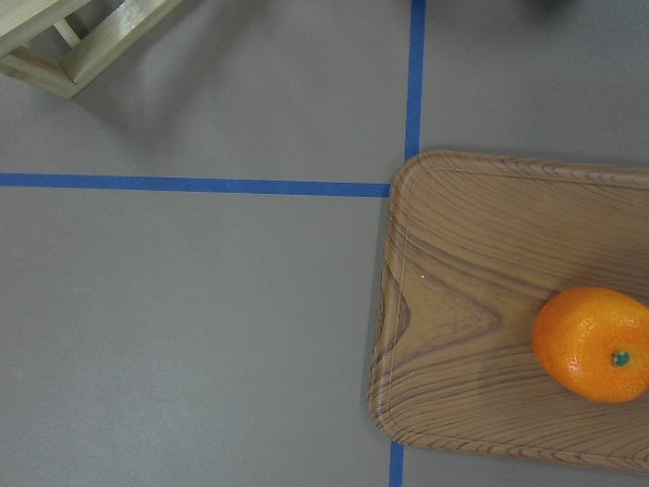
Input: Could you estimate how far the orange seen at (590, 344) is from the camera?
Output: 28.3 cm
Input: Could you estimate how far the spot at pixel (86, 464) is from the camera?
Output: 37.8 cm
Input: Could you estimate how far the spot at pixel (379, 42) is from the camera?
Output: 33.4 cm
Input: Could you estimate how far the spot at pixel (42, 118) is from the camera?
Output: 35.6 cm
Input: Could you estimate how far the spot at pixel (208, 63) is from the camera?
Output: 34.4 cm
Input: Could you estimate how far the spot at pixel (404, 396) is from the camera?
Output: 34.6 cm
